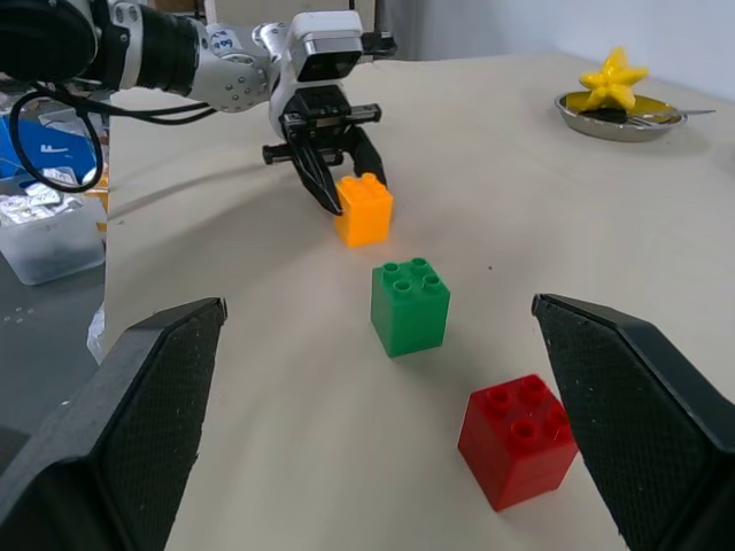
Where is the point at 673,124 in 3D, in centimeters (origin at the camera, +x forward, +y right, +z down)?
(49.7, 34.8, -16.5)

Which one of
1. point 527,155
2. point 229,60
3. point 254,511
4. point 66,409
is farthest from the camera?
point 527,155

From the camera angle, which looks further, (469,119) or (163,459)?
(469,119)

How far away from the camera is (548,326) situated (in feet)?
0.33

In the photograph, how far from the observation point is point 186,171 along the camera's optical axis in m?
0.42

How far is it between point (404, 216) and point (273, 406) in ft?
0.65

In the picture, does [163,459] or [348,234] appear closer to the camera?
[163,459]

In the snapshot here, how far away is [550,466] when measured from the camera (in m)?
0.17

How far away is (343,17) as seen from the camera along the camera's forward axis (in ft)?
1.02

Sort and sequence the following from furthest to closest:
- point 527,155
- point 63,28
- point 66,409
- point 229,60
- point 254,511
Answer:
point 527,155, point 229,60, point 63,28, point 254,511, point 66,409

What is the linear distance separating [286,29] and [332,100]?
8.3 cm

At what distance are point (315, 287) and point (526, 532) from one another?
17.5cm

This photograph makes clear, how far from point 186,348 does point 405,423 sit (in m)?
0.15

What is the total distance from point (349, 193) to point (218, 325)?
0.754 feet

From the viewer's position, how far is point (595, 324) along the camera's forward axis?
8.0 centimetres

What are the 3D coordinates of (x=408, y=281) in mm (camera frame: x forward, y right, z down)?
(231, 25, 4)

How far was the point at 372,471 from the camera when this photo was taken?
19.2 cm

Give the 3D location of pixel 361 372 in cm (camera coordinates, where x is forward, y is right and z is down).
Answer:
(23.5, 0.1, 5.1)

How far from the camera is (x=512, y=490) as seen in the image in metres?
0.17

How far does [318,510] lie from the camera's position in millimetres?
179

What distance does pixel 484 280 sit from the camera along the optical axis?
29.5cm

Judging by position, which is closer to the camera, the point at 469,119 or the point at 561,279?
the point at 561,279

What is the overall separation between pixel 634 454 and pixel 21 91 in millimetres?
394
